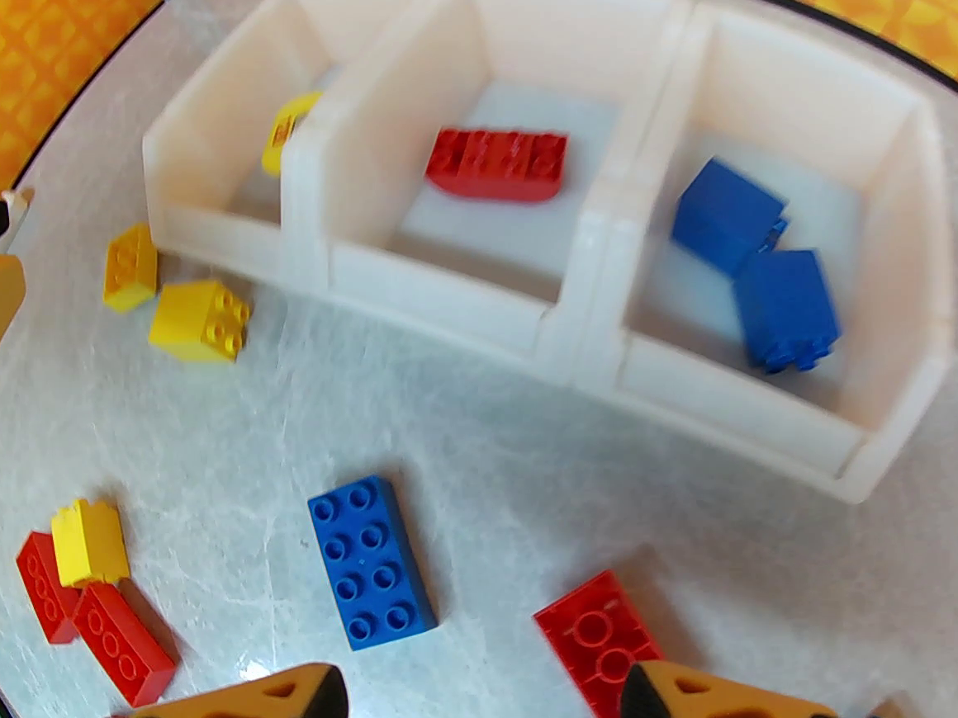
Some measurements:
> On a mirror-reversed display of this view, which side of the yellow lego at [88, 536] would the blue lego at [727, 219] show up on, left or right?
left
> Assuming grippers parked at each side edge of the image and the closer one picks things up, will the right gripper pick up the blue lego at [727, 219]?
yes
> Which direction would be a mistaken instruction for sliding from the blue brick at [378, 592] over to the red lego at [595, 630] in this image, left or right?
left
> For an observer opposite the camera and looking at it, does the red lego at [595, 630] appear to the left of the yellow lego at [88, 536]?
yes
